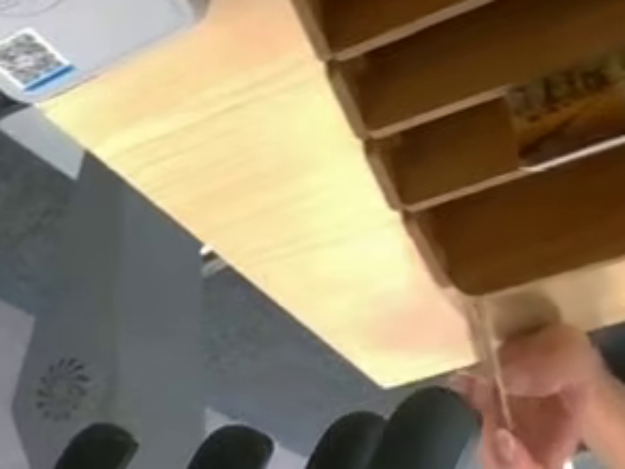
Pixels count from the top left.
**Question:** How far is the point at (290, 140) from the point at (50, 170)?
A: 1.298 metres
B: 2.645 metres
**Answer:** A

**Question:** How far apart are the point at (330, 189) and the point at (135, 350) in real space, point to point?
A: 0.795 metres
B: 0.469 metres
**Answer:** A

**Question:** Estimate the distance between the camera and the point at (516, 24).
A: 0.251 metres
B: 0.546 metres
**Answer:** A

**Question:** From the point at (540, 101), how far is the point at (516, 24)?
A: 0.027 metres
B: 0.056 metres
**Answer:** A

**Question:** In this photo, does the point at (135, 350) lie less than 0.7 metres from the point the shot was taken from?
A: Yes
B: No
**Answer:** B

**Question:** Please report the distance between the lens and the point at (290, 140).
A: 0.800 metres
B: 1.483 metres
C: 0.432 metres
D: 0.233 metres
**Answer:** C

